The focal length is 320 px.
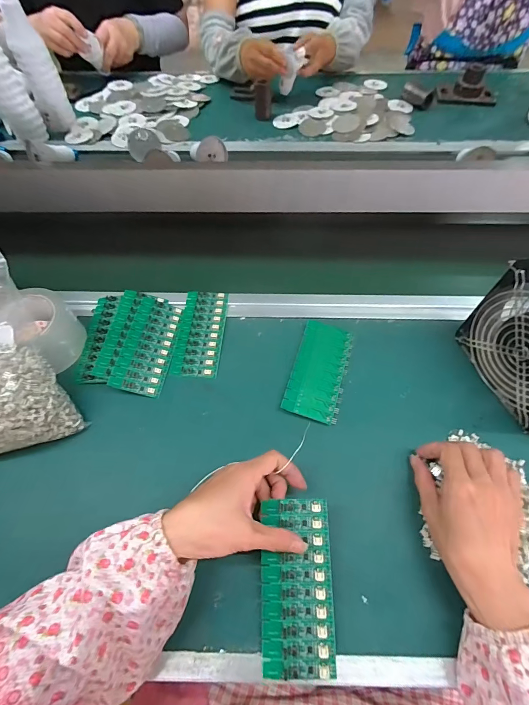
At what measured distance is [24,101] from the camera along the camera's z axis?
2.295 feet

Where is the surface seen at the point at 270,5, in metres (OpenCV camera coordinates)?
(0.015, -0.919, 0.861)

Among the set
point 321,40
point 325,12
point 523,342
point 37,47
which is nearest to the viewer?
point 523,342

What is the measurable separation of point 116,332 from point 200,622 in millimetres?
339

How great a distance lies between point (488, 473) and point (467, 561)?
0.079m

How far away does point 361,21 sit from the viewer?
0.895 meters

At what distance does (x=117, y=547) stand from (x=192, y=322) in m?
0.284

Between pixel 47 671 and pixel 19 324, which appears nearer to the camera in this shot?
pixel 47 671

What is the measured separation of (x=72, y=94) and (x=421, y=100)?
905 mm

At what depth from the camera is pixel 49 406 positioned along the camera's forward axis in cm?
35.7

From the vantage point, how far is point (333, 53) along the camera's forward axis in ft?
2.757

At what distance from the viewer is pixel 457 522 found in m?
0.284

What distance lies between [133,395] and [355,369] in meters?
0.287

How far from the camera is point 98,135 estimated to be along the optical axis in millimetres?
751

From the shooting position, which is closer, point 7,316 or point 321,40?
point 7,316

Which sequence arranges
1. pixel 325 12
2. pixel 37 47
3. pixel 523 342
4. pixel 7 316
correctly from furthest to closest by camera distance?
1. pixel 325 12
2. pixel 37 47
3. pixel 7 316
4. pixel 523 342

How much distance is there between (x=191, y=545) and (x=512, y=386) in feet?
1.265

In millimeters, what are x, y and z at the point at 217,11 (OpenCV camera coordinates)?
(-129, -929, 886)

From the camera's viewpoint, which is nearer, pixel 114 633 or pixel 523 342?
pixel 114 633

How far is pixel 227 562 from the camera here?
0.317 meters

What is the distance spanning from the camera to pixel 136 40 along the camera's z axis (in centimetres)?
91.2

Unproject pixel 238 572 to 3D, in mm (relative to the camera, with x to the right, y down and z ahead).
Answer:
(-26, 213, 313)

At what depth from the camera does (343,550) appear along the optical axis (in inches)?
12.94
